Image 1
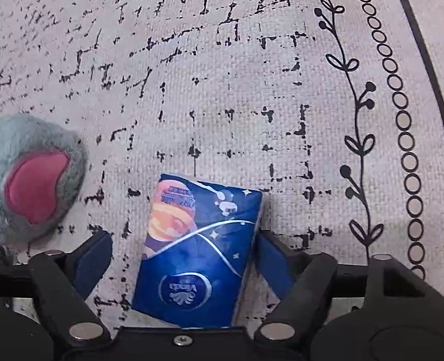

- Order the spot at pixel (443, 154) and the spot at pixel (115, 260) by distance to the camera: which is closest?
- the spot at pixel (443, 154)
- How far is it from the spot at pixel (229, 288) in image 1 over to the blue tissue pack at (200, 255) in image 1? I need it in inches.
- about 0.7 inches
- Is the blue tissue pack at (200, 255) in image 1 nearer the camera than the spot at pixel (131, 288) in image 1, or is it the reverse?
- the blue tissue pack at (200, 255) in image 1
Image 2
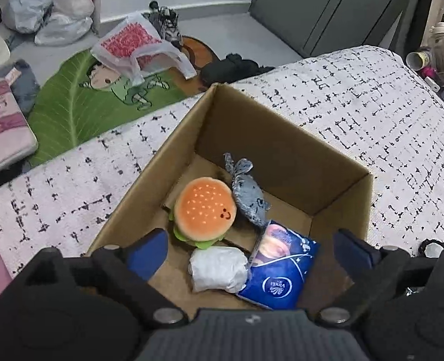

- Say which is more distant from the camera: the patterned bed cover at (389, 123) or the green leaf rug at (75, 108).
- the green leaf rug
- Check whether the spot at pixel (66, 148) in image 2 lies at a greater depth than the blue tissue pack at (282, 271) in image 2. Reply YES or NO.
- YES
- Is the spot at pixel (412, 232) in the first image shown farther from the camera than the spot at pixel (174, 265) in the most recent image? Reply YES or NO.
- NO
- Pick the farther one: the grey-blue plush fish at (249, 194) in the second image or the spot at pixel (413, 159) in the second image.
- the spot at pixel (413, 159) in the second image
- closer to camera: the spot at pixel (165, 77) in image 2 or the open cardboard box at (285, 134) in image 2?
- the open cardboard box at (285, 134) in image 2
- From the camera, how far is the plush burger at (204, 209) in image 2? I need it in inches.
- about 8.8 inches
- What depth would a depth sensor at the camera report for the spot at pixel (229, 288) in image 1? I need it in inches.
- about 5.0 inches
